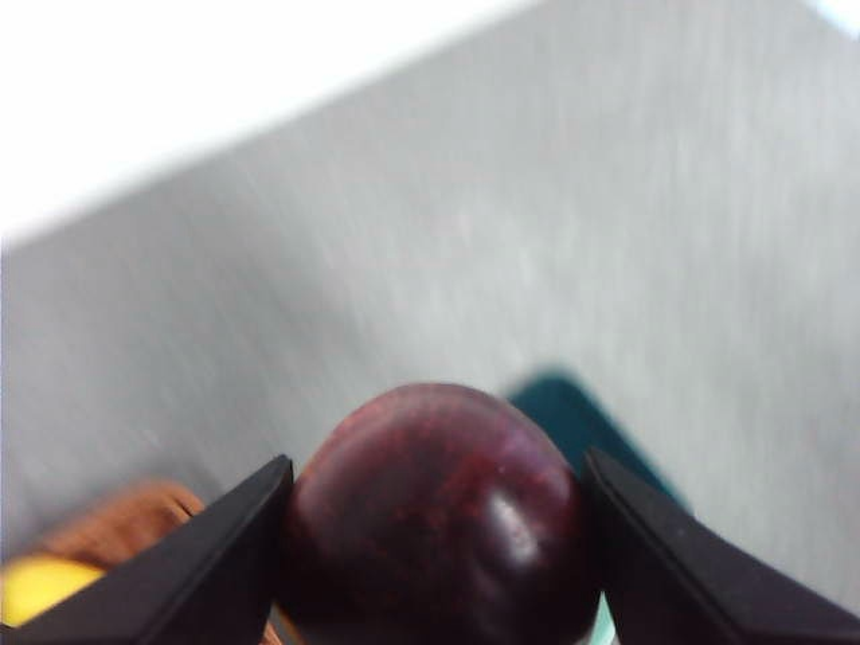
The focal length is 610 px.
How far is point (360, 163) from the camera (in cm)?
61.4
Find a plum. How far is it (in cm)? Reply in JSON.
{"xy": [442, 516], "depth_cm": 8.9}
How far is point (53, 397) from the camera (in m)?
0.475
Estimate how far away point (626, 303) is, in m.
0.558
